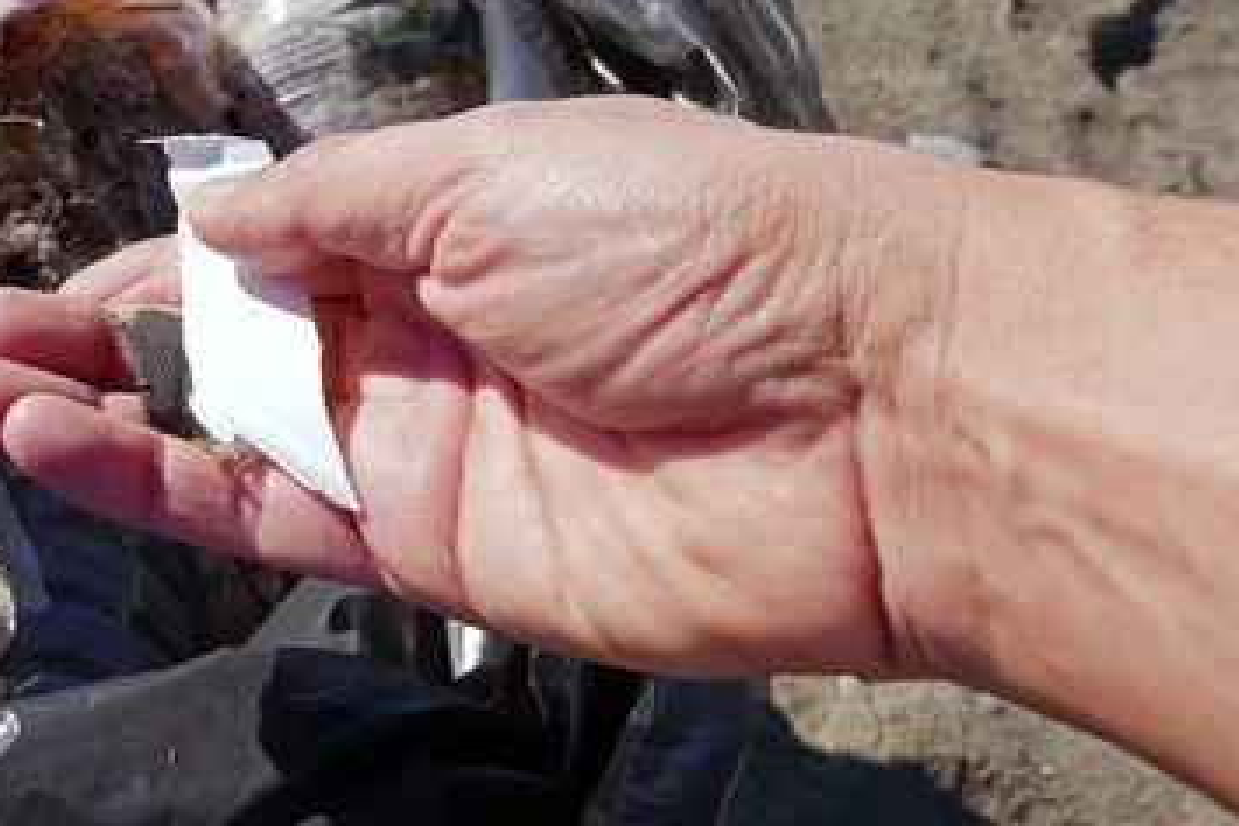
The longest side of the white paper scrap at (253,337) is approximately 7cm.
Measured from the camera, the white paper scrap at (253,337) is 47cm away.
